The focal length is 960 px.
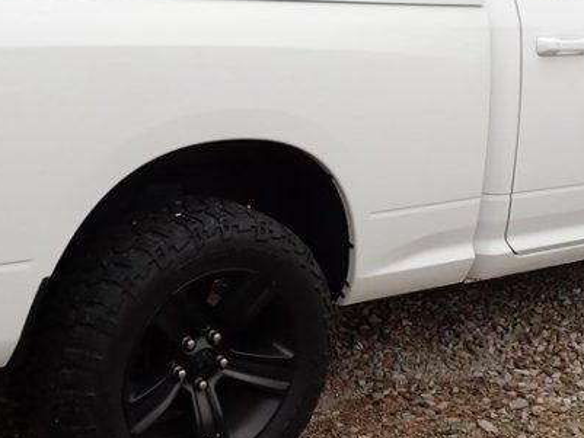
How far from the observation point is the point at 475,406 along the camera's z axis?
3537mm

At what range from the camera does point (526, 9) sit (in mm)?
3129

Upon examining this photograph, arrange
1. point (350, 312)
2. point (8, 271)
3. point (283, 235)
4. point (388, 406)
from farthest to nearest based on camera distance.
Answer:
1. point (350, 312)
2. point (388, 406)
3. point (283, 235)
4. point (8, 271)

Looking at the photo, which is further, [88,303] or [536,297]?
[536,297]

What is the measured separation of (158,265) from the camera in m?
2.45

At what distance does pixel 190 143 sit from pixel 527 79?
1.26 meters

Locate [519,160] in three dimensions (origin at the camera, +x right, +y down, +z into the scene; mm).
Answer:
(752, -196, 3197)

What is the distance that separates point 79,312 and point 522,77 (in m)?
1.61

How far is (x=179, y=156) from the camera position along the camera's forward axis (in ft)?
8.54

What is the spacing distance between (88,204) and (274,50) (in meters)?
0.64

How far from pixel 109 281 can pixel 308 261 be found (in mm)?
606

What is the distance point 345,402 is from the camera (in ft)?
11.5

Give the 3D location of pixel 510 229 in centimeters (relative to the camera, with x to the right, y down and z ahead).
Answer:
(74, 3, 331)

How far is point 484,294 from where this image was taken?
14.6 feet

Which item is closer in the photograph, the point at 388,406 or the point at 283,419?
the point at 283,419

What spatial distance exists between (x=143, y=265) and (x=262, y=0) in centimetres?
76

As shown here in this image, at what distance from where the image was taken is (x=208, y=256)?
2538 millimetres

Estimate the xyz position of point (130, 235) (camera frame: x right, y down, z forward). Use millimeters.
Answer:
(-419, 39, 2494)

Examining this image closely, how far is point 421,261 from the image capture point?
10.2 ft

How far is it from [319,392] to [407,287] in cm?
48

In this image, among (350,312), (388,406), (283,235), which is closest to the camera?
(283,235)

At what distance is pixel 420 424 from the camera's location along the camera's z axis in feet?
11.2

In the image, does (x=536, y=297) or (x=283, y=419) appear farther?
(x=536, y=297)
